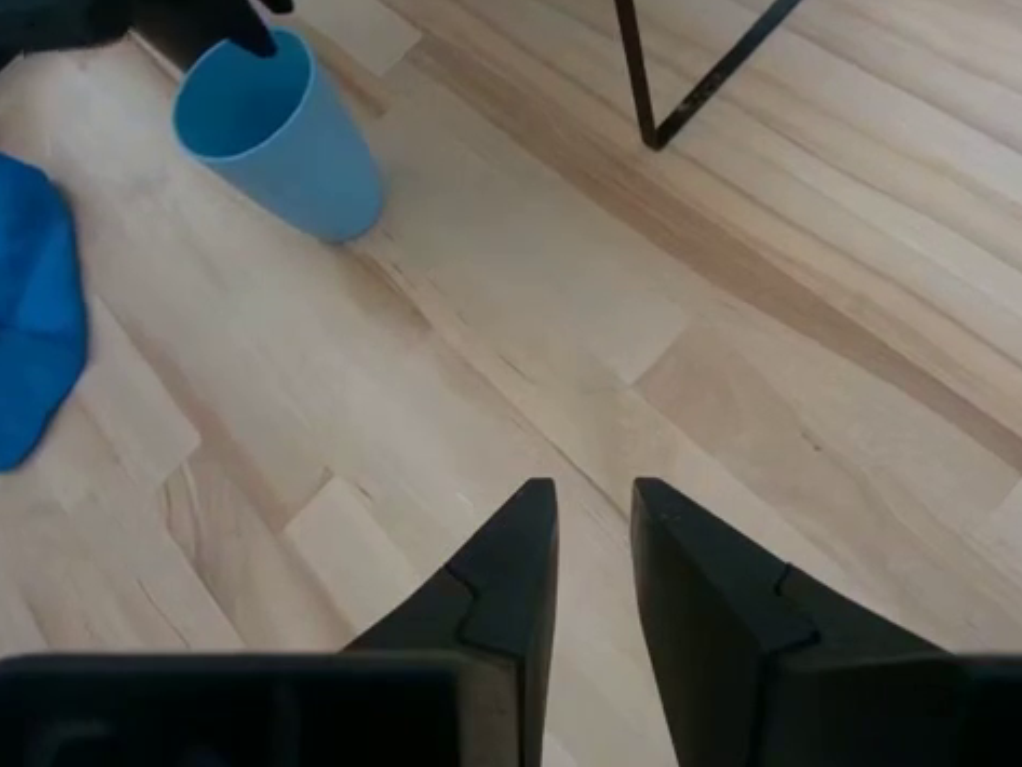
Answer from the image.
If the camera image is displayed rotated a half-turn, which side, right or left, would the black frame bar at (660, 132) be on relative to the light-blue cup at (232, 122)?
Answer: Left
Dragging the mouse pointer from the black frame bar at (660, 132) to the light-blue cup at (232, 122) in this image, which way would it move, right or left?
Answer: Left
